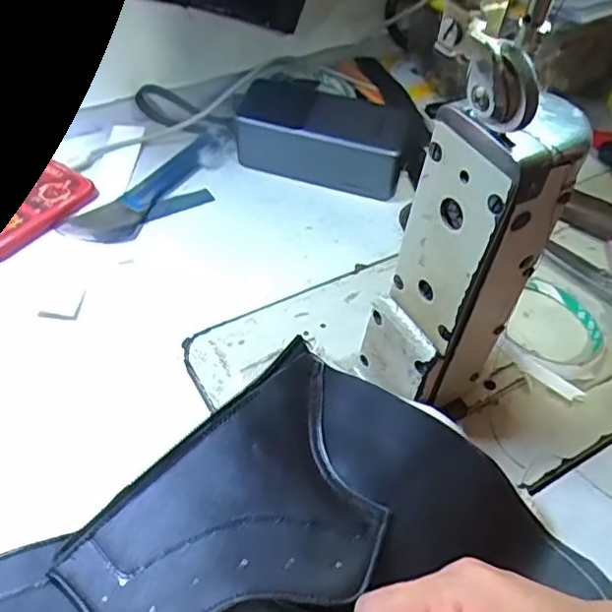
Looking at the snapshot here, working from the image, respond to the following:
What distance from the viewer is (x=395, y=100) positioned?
56.4cm

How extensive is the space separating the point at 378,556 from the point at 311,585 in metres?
0.036

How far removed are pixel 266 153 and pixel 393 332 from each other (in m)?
0.229

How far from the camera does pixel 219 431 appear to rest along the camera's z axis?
0.961ft

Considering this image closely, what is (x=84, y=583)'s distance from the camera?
0.823ft

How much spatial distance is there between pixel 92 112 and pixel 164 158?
0.093m

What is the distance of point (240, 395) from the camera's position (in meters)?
0.304

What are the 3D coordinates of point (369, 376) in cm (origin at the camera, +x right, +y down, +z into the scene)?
(3.6, 4.0, 35.0)

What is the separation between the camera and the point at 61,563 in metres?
0.256

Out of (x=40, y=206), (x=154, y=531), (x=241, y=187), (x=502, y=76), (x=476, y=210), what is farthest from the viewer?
(x=241, y=187)

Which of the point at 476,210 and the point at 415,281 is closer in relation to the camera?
the point at 476,210

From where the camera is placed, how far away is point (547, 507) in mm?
325

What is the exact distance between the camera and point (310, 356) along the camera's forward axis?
334 millimetres

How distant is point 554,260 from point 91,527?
0.340 m

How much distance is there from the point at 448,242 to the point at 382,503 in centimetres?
12.4

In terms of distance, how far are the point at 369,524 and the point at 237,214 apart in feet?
0.839

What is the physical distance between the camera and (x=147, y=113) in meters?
0.518

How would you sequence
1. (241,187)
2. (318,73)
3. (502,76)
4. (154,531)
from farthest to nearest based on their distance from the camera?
(318,73)
(241,187)
(154,531)
(502,76)

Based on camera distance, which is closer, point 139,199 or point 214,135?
point 139,199

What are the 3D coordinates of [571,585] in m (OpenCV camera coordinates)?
(0.125, 0.132, 0.288)

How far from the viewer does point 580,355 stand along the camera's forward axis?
15.83 inches

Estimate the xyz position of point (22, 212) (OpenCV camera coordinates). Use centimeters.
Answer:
(-19.4, -6.4, 41.8)
